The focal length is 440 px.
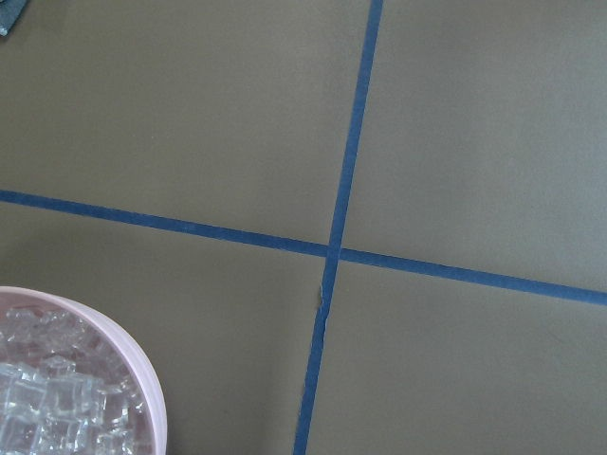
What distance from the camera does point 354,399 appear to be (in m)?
0.346

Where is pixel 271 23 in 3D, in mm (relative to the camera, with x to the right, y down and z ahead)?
(-28, -175, 378)

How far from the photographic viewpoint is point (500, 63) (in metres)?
0.368

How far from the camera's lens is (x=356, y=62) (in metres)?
0.372

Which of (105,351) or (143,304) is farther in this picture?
(143,304)

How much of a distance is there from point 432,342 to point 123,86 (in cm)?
33.5

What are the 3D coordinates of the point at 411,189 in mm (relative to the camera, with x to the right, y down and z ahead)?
(87, -30, 360)

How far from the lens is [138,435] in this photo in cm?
29.9

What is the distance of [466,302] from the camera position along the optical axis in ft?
1.150

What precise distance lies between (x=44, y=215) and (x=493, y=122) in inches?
15.10

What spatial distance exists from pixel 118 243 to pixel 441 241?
0.873 feet

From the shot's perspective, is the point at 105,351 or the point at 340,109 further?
the point at 340,109

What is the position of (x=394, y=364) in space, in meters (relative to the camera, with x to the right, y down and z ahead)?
(0.071, 0.110, 0.348)

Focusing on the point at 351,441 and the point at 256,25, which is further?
the point at 256,25

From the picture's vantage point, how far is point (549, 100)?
0.363 metres

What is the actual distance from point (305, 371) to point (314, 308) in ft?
0.163

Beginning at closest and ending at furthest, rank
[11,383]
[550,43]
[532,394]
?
1. [11,383]
2. [532,394]
3. [550,43]

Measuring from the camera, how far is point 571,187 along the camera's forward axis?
356 mm

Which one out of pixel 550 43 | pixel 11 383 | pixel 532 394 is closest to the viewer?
pixel 11 383

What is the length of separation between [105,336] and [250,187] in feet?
0.526

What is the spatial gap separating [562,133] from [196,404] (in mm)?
370

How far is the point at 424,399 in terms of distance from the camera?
13.57 inches

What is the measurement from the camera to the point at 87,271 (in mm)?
363
